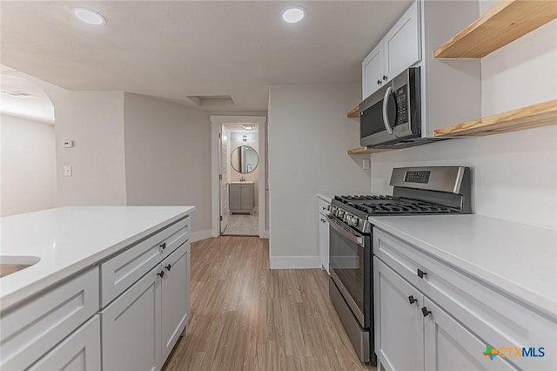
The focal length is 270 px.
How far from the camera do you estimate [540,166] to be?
1160 mm

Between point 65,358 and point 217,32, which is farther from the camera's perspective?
point 217,32

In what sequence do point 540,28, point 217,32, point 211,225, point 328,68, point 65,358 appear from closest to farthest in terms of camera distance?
point 65,358 → point 540,28 → point 217,32 → point 328,68 → point 211,225

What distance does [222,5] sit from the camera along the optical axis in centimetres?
170

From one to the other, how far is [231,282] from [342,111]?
7.74 ft

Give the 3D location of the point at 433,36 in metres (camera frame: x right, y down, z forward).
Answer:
(0.89, -0.86, 1.53)

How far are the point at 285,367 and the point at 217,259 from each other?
7.14ft

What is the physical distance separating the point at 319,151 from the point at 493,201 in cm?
203

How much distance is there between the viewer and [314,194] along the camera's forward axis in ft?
10.8

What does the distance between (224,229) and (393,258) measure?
13.9 feet

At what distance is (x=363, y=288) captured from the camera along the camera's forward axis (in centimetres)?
155

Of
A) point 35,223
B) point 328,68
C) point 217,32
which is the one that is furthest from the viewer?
point 328,68

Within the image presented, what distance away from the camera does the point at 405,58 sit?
5.59 ft

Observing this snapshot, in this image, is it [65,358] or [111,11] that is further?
[111,11]

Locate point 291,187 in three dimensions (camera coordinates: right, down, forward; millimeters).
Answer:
(166, 27, 3283)

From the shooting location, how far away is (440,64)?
153 cm

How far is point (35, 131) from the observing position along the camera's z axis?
6320 mm

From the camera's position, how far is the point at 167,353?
152 centimetres

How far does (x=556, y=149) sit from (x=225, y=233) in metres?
4.62

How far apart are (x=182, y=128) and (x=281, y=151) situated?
2018 mm

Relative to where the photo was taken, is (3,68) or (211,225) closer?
(3,68)

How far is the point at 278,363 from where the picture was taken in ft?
5.37

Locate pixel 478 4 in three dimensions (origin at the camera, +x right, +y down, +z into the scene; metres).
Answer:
(1.11, -1.01, 1.49)
